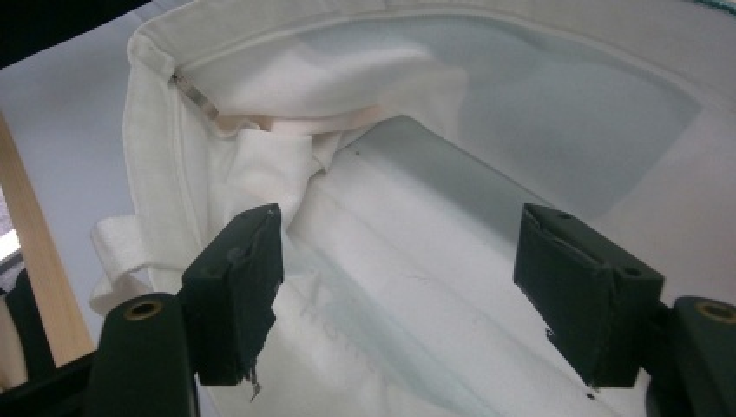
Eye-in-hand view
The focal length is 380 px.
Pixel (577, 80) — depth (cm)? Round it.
17
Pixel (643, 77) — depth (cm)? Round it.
14
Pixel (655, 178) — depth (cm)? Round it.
16
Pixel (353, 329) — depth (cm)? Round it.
19
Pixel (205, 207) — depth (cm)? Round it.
19
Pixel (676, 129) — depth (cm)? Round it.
15
